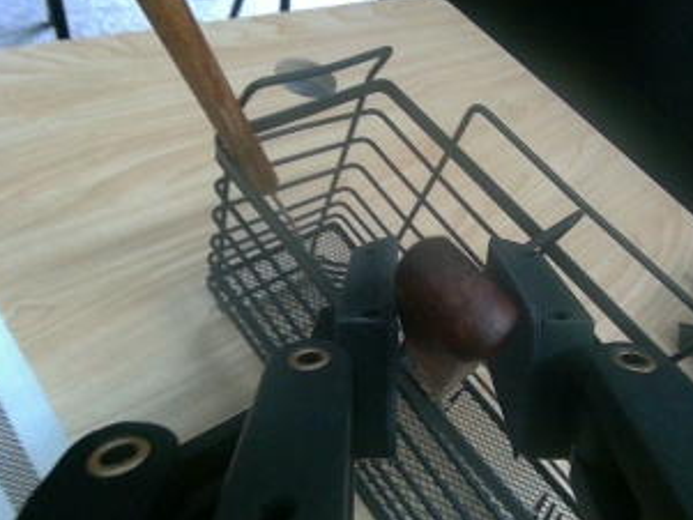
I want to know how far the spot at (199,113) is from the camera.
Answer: 0.356m
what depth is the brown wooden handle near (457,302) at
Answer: 0.079m
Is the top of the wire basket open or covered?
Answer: The top of the basket is open.
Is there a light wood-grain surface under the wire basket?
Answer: Yes, there is
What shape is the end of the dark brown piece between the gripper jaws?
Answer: Rounded, like a knob
